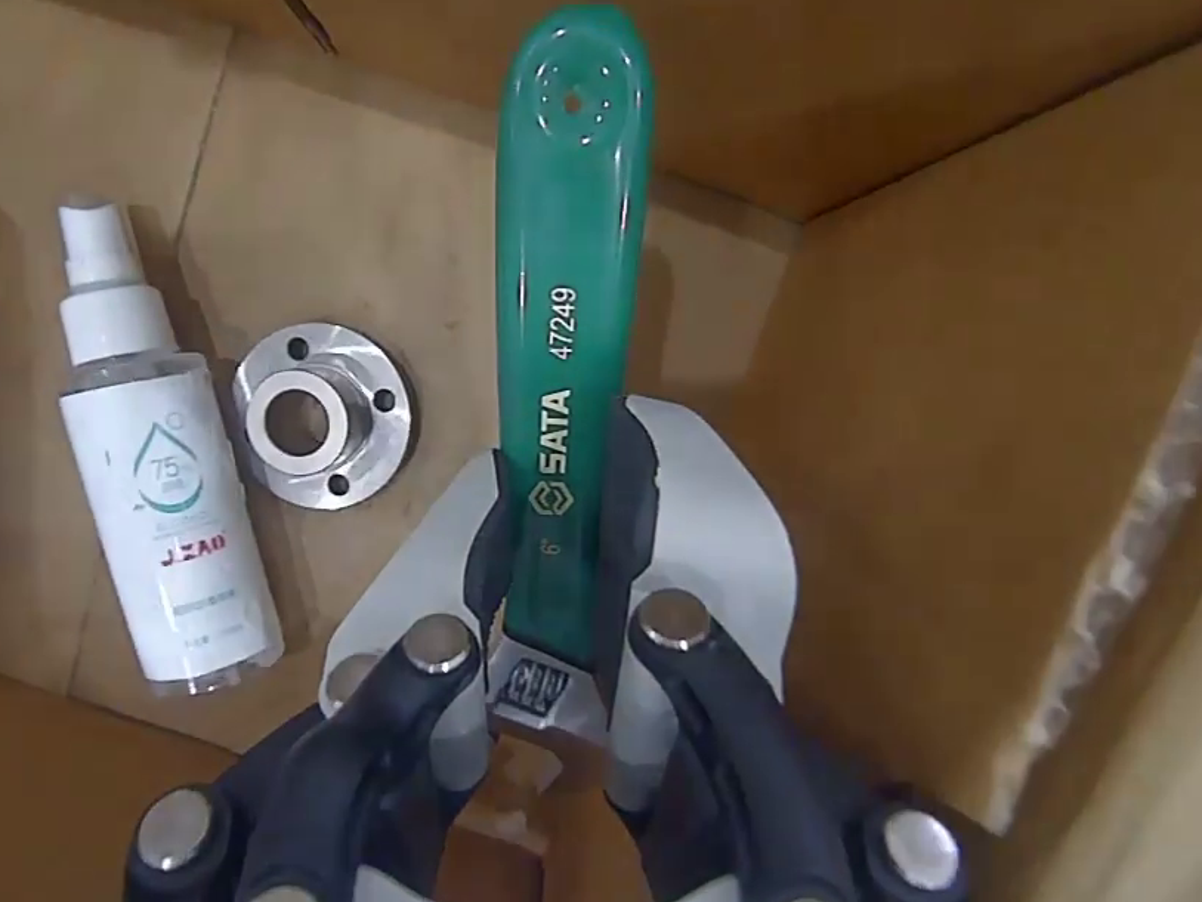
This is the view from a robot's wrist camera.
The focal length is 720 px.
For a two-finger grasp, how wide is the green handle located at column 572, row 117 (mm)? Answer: 20 mm
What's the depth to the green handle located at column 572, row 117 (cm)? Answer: 10 cm
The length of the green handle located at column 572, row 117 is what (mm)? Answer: 104 mm
